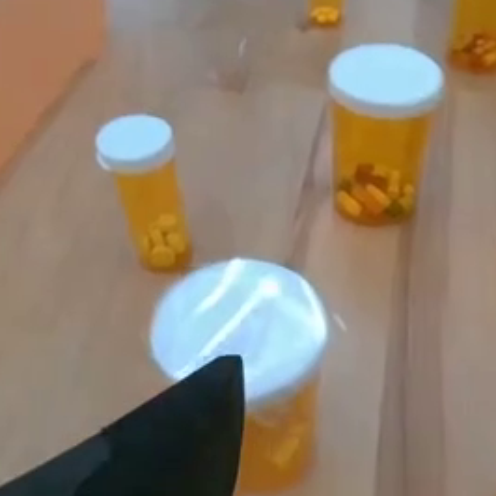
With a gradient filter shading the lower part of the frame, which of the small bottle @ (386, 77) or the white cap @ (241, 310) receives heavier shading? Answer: the white cap
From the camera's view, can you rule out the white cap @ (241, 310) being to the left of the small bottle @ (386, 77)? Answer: no
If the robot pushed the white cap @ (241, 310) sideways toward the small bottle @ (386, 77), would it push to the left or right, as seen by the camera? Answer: right
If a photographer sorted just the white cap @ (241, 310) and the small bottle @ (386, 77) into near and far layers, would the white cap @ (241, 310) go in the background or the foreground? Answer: the foreground
